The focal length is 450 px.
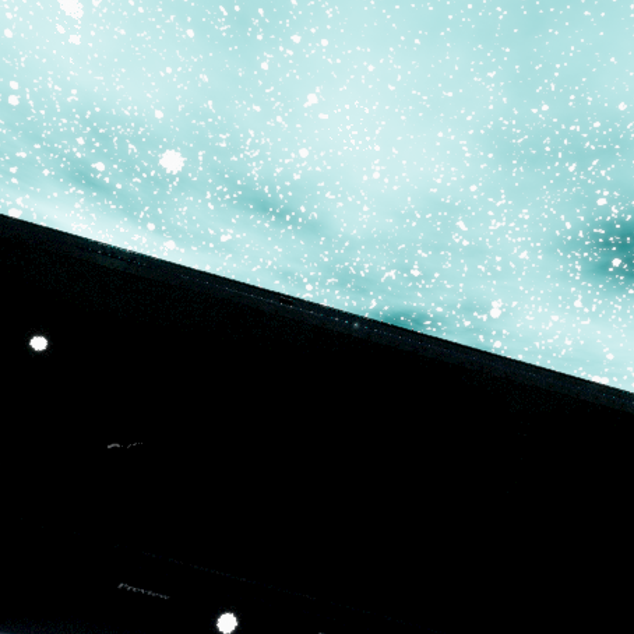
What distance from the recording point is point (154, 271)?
463 cm

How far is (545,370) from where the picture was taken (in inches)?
181

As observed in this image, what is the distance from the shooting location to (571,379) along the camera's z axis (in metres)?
4.58

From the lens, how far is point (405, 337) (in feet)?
15.2

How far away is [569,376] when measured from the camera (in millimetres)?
4567

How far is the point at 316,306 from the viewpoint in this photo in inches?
184

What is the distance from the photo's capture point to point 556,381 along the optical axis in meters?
4.52
